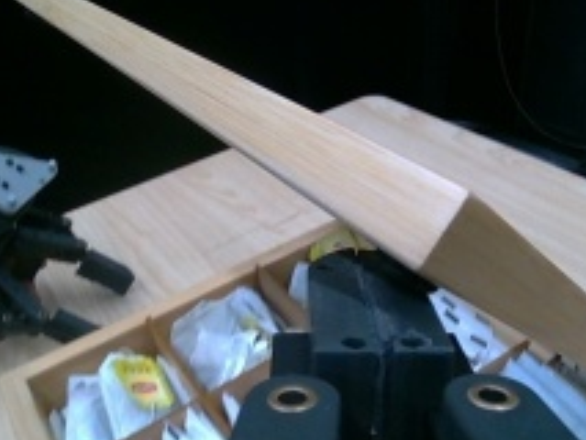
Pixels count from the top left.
> Give me the depth of pixel (433,347). Tell me briefly.
Pixel (433,347) sits about 7.6 centimetres away.
> Give me the depth of pixel (554,136). Tell me briefly.
Pixel (554,136) sits about 176.0 centimetres away.
> Give me the depth of pixel (89,383). Tell me briefly.
Pixel (89,383) sits about 30.3 centimetres away.
> Give me the depth of pixel (359,386). Tell me briefly.
Pixel (359,386) sits about 7.6 centimetres away.
> Give me the depth of pixel (559,94). Tell me briefly.
Pixel (559,94) sits about 169.6 centimetres away.
> Give me the depth of pixel (257,224). Tell me briefly.
Pixel (257,224) sits about 52.4 centimetres away.
> How far away does pixel (554,356) sit from the point where this was shot? Tell me briefly.
26.9 centimetres.
